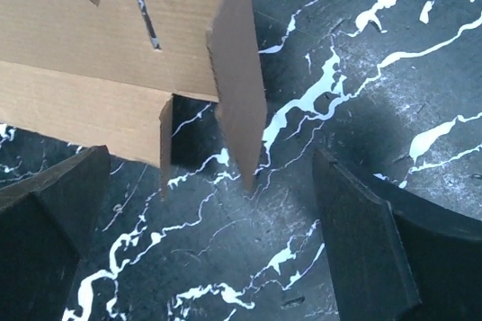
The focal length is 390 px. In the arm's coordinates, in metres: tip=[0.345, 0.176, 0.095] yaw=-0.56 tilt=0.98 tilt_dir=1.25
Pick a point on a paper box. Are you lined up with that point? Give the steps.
Paper box: at (93, 17)
Where the gripper would land if lowered straight down: (255, 149)
Gap right in the image ≈ -0.068 m
Gap up in the image ≈ 0.066 m
Image right, in the arm's axes = (cos(yaw), sin(yaw)) = (cos(-0.56), sin(-0.56)) = (0.847, -0.531)
Image up, in the arm's axes = (-sin(yaw), cos(yaw)) = (0.531, 0.847)
Move = gap right × image right + gap up × image up = -0.068 × (0.847, -0.531) + 0.066 × (0.531, 0.847) = (-0.023, 0.092) m
New position = tip + move = (0.345, 0.176) + (-0.023, 0.092) = (0.322, 0.268) m
Distance to move = √((-0.023)² + 0.092²) = 0.095 m
Lined up (within 0.02 m)? 0.095 ≥ 0.02, so no
